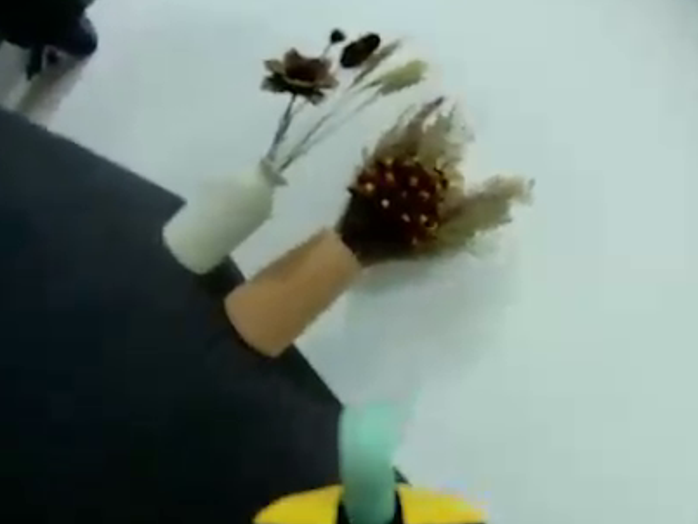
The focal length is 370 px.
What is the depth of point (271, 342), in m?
0.37
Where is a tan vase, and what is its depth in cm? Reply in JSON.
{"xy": [269, 309], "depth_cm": 35.6}
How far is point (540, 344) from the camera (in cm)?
48.7
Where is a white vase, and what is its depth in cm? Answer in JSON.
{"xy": [216, 222], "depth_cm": 34.2}
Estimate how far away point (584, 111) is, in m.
0.47
